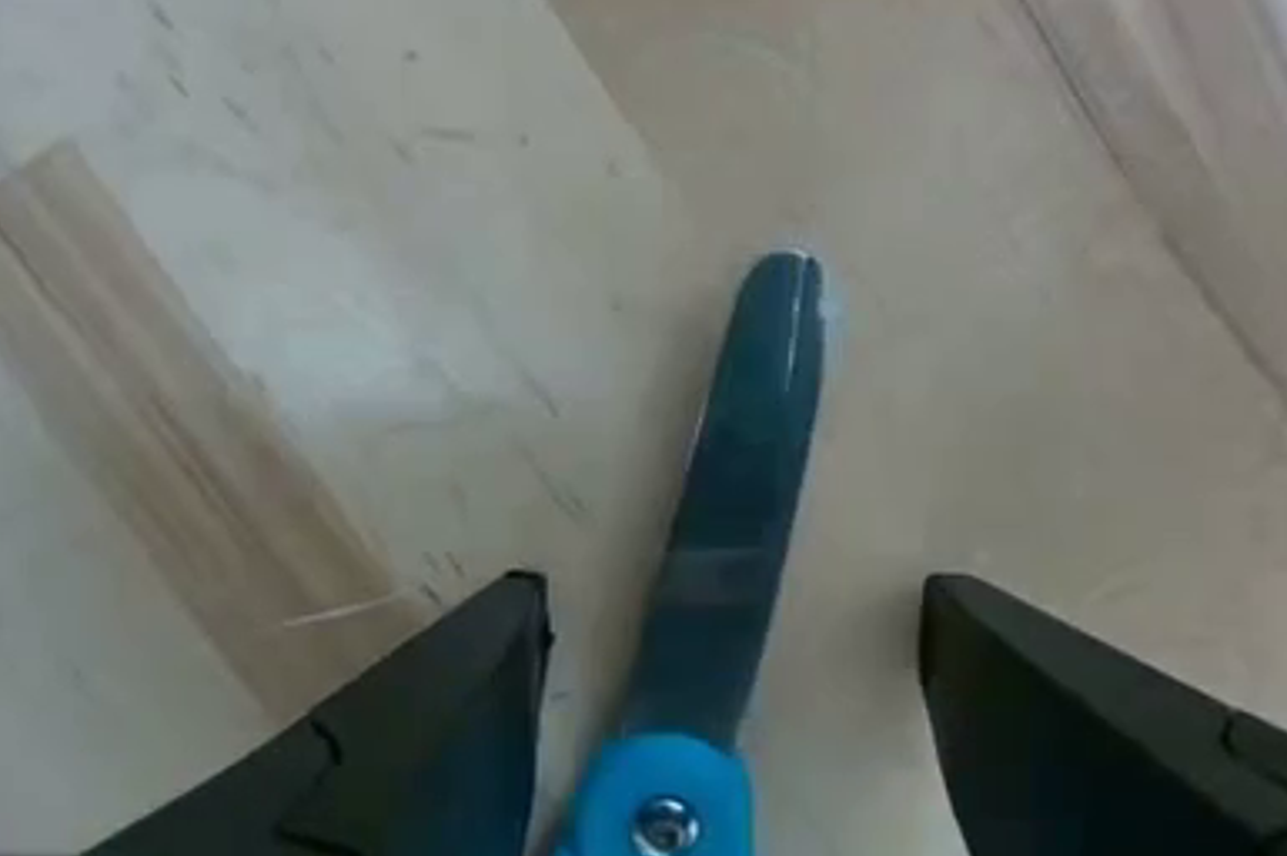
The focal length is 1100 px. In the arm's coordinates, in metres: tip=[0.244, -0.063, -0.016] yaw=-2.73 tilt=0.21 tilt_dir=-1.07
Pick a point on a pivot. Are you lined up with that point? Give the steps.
Pivot: pixel (663, 830)
Where the gripper would land: (755, 638)
Error right in the image ≈ -0.010 m
Error up in the image ≈ -0.018 m
Image right, in the arm's axes = (cos(yaw), sin(yaw)) = (cos(-2.73), sin(-2.73)) = (-0.916, -0.400)
Image up, in the arm's axes = (-sin(yaw), cos(yaw)) = (0.400, -0.916)
Move = error right × image right + error up × image up = -0.010 × (-0.916, -0.400) + (-0.018) × (0.400, -0.916) = (0.002, 0.020) m
New position = tip + move = (0.244, -0.063) + (0.002, 0.020) = (0.246, -0.043) m
Distance to move = √(0.002² + 0.020²) = 0.02010 m
Lined up (within 0.02 m)? 0.02010 ≥ 0.02, so no
